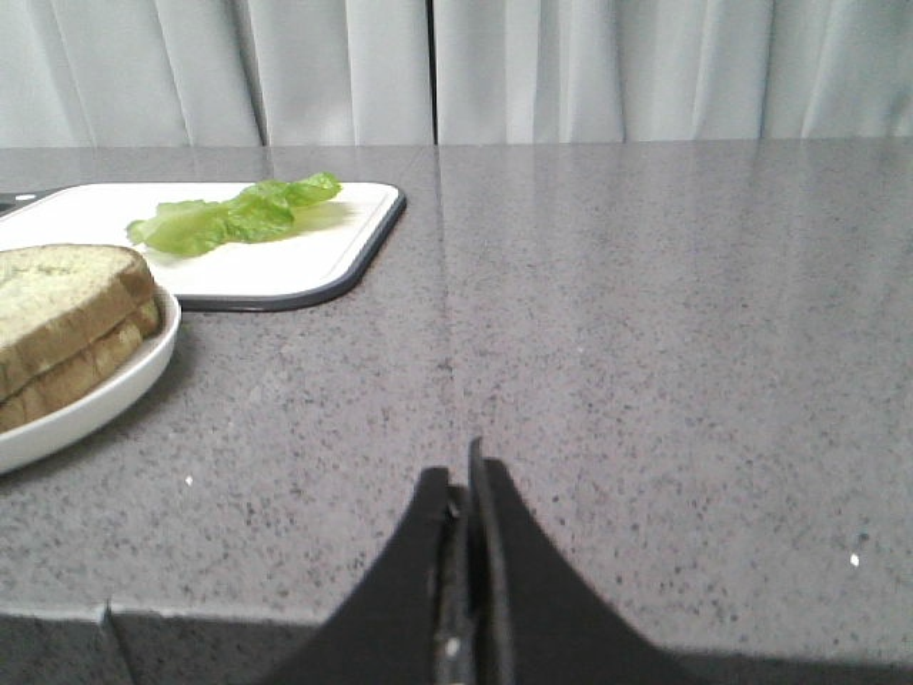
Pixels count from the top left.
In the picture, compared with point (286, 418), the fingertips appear lower.
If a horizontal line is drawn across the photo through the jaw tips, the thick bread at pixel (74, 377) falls above it.
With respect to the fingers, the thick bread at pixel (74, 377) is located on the left.
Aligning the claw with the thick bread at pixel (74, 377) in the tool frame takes 0.168 m to the left and 0.057 m down.
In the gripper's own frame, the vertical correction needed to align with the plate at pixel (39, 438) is 0.062 m down.
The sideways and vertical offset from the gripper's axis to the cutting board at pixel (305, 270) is 0.095 m to the left and 0.048 m down.
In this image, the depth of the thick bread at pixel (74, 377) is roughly 0.306 m.
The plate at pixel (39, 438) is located 0.218 m from the end effector's fingertips.
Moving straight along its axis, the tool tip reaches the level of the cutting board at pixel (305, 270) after 0.316 m.
